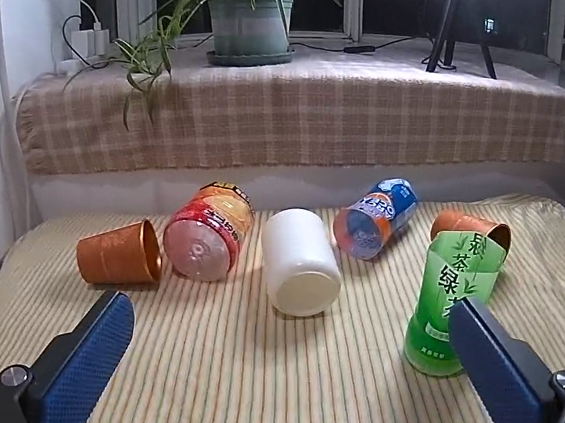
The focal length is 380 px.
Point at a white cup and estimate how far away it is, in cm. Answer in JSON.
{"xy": [300, 262], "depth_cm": 32.7}
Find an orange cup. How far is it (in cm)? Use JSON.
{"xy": [128, 254], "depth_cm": 35.9}
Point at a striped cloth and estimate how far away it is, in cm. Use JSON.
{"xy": [331, 108], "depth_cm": 50.3}
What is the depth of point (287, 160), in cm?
53.3
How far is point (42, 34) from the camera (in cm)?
53.2
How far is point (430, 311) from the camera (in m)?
0.262
